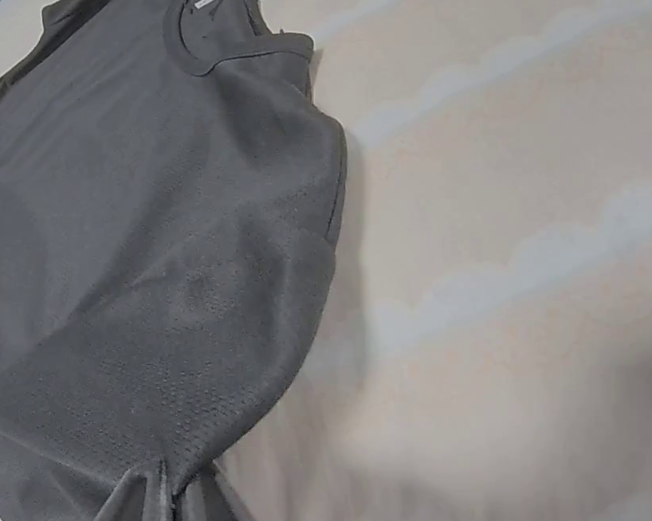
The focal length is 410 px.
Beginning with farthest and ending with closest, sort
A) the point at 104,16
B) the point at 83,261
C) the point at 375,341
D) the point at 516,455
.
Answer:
the point at 104,16, the point at 83,261, the point at 375,341, the point at 516,455

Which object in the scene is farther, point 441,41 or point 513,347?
point 441,41

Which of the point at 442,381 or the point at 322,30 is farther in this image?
the point at 322,30

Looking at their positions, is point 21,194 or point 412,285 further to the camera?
point 21,194

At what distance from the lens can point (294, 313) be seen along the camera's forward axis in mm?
116

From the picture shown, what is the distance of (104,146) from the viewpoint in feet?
0.669

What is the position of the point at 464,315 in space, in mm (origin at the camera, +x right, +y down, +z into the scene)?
(40, 15, 124)

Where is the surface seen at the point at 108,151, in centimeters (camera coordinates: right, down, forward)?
(-11.6, -6.1, 20.0)

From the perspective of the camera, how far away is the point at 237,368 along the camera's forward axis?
10.6 centimetres

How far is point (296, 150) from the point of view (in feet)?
0.486

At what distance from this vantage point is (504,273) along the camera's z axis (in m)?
0.124

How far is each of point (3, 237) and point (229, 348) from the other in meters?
0.205

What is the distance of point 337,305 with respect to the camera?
0.136 metres

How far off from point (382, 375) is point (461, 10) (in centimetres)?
15.8

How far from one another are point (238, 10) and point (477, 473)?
0.251 meters

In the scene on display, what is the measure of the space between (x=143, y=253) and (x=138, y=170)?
0.167 feet

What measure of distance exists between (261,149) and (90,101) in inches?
6.70

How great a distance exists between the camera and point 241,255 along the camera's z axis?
127 millimetres

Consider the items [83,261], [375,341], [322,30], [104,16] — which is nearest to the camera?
[375,341]

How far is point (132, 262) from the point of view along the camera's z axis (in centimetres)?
15.2

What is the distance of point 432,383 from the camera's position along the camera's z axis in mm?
119

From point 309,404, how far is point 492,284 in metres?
0.064

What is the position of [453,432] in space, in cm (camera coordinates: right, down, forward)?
(3.7, 4.5, 11.2)
